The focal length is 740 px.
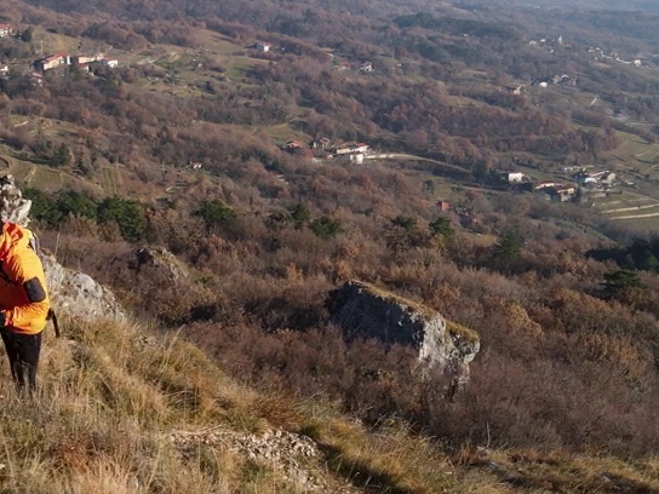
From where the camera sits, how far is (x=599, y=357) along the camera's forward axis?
61.9 ft

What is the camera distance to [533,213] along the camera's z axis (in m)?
64.5

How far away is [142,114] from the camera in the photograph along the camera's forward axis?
74.3m

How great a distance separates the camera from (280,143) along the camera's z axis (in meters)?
77.1

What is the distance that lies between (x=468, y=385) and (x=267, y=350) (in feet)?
10.3

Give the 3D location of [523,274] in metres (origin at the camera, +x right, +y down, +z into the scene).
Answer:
(7.24, 1.00, 30.13)

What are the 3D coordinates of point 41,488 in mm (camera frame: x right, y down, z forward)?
(-1270, 1066, 3154)

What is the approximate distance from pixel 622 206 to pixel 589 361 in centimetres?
5645

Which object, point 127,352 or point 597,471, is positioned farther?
point 597,471

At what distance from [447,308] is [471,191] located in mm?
49743

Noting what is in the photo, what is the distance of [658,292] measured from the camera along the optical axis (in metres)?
26.5

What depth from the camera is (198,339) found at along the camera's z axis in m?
11.2

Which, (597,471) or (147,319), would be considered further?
(147,319)

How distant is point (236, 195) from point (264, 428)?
47649mm

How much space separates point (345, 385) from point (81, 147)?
169ft

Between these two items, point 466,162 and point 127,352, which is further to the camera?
point 466,162

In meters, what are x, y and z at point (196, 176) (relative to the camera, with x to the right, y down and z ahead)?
(-10.78, -5.71, 58.49)

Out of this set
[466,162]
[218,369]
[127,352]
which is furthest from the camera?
[466,162]

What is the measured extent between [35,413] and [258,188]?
55.3 meters

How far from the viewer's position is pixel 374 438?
6502 mm

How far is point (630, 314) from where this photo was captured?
2321 cm

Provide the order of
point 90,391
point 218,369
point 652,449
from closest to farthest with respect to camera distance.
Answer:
point 90,391
point 218,369
point 652,449

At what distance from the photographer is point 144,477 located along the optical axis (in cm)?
374
